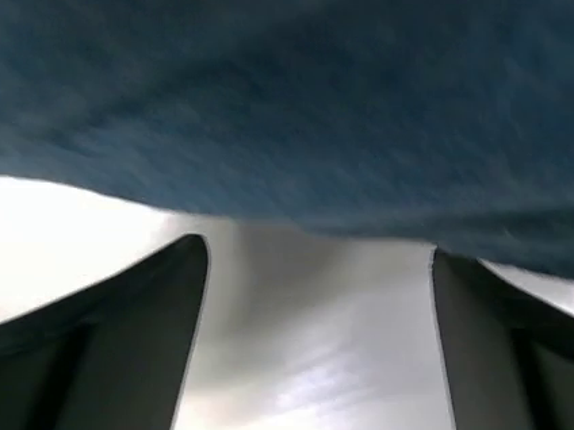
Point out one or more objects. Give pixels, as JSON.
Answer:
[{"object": "pillowcase", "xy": [337, 41]}]

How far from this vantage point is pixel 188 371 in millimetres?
178

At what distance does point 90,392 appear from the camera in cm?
8.6

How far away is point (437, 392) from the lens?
7.15 inches

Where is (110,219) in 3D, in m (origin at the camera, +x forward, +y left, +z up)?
(0.170, 0.054, -0.001)

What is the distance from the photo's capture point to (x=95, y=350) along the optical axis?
0.09m

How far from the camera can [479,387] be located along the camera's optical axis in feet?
0.32

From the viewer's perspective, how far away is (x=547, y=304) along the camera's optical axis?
9.4 centimetres

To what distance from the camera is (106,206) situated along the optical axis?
170 millimetres

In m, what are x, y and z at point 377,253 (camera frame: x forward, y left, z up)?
(0.174, -0.030, -0.012)

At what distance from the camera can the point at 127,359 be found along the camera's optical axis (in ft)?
0.33

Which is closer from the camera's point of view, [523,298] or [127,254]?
[523,298]

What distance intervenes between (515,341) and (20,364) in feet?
0.23

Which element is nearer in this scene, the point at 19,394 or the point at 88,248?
the point at 19,394

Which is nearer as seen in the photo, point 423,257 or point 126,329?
point 126,329

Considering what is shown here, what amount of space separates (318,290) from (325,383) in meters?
0.03

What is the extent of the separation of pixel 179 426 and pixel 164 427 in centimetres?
6.2

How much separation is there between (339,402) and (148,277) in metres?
0.10
